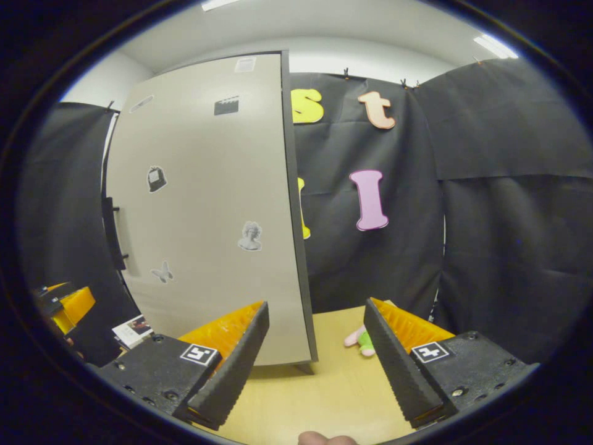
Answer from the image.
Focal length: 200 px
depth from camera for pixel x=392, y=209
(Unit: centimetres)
Approximately 89.2 cm
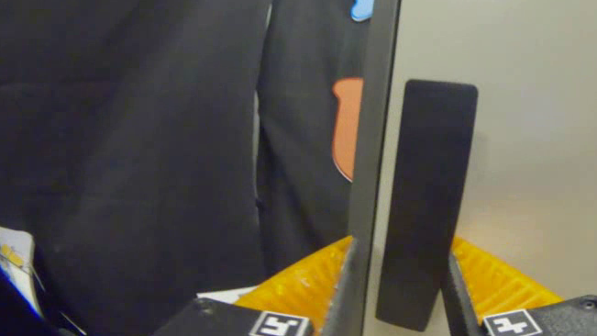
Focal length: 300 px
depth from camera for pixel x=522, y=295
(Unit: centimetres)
Approximately 7.0 cm
